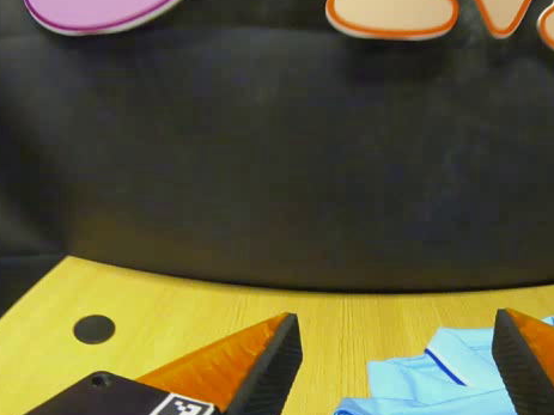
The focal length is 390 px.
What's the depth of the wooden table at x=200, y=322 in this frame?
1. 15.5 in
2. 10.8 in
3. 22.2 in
1

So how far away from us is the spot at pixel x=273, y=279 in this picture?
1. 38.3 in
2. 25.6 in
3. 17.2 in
3

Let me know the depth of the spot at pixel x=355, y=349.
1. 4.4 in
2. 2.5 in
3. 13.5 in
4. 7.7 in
3

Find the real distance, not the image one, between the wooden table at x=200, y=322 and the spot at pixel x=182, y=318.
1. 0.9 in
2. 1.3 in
1

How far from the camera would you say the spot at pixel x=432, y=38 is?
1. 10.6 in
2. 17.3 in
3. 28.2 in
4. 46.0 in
1

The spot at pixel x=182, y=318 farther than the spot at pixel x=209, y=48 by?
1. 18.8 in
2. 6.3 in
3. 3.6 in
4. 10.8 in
3

